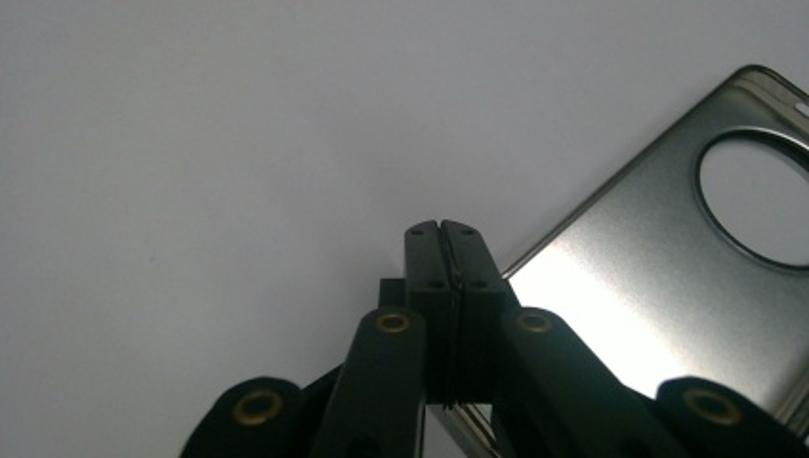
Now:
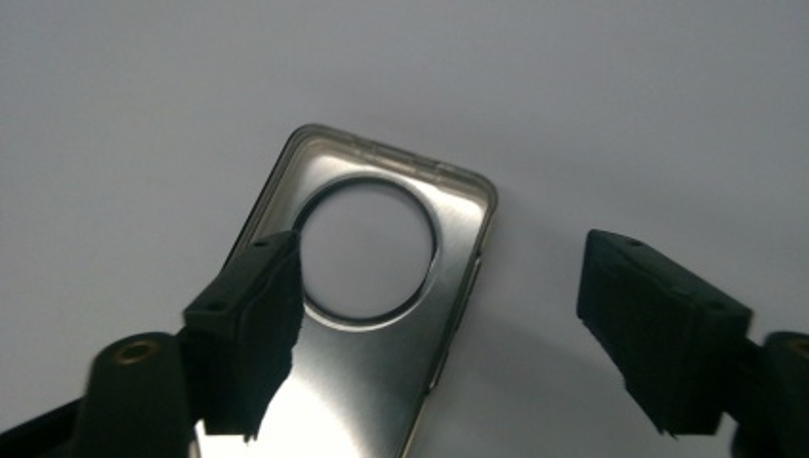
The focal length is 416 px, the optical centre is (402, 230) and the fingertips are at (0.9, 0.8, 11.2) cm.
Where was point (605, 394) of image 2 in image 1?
out of view
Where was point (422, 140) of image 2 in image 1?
out of view
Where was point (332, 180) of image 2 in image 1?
[749, 125]
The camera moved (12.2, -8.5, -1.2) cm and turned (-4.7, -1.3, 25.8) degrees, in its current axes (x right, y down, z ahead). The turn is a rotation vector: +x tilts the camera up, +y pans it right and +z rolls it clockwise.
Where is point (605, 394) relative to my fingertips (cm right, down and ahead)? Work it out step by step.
In image 1: out of view, so can't triangulate
Depth ≈ 12.7 cm
Right of the camera = (x - centre x) · depth / focal length = (605 - 402) · 12.7 / 416 = 6.2 cm
Down from the camera = (y - centre y) · depth / focal length = (394 - 230) · 12.7 / 416 = 5.0 cm
From the fingertips = (right, down, depth) - fingertips = (6.2, 5.0, 12.7) - (0.9, 0.8, 11.2) = (5.3, 4.2, 1.5) cm
Between the fingers? no
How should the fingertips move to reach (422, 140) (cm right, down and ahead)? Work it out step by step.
In image 1: out of view, so can't triangulate
Depth ≈ 16.1 cm
Right of the camera = (x - centre x) · depth / focal length = (422 - 402) · 16.1 / 416 = 0.8 cm
Down from the camera = (y - centre y) · depth / focal length = (140 - 230) · 16.1 / 416 = -3.5 cm
From the fingertips = (right, down, depth) - fingertips = (0.8, -3.5, 16.1) - (0.9, 0.8, 11.2) = (-0.1, -4.3, 4.9) cm
Between the fingers? no
